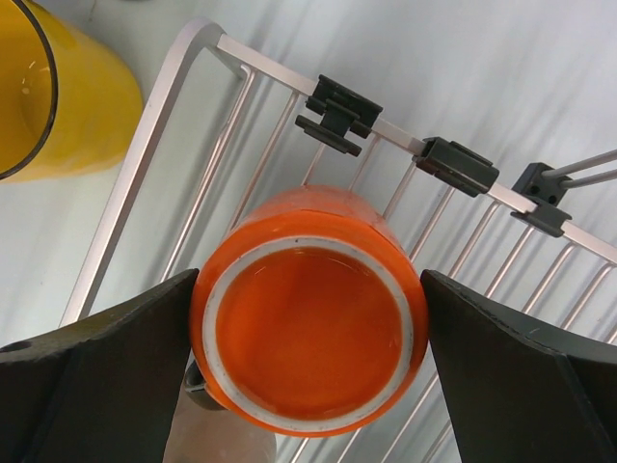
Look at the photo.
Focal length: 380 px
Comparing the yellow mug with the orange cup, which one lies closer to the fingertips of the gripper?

orange cup

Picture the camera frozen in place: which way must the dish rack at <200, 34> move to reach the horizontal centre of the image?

right

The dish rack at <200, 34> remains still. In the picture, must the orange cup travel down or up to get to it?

up

